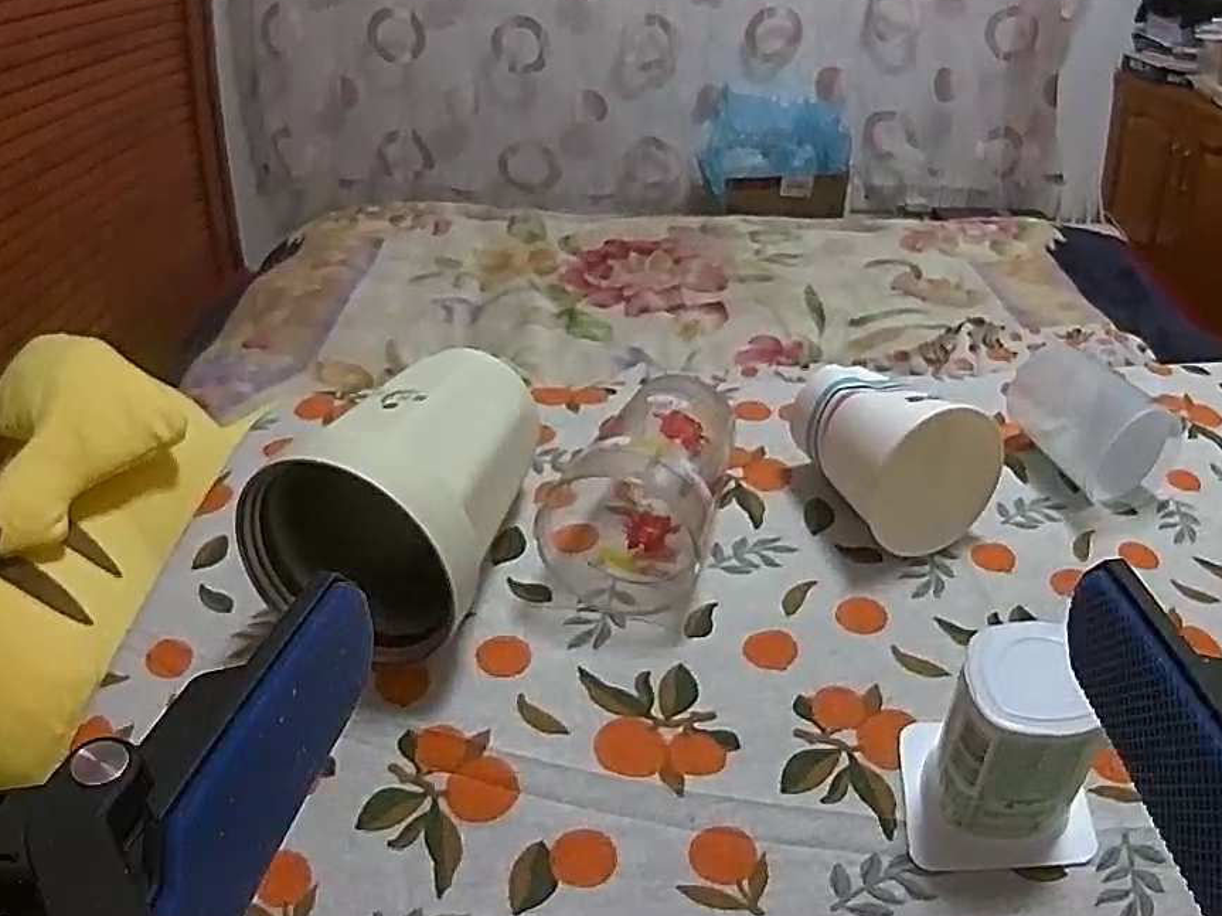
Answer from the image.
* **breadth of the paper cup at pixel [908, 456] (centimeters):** 6.2
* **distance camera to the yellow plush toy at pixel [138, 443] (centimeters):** 51.8
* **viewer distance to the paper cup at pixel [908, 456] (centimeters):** 34.5
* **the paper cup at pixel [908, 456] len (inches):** 3.9
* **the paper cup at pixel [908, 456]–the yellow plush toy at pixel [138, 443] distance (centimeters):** 52.4
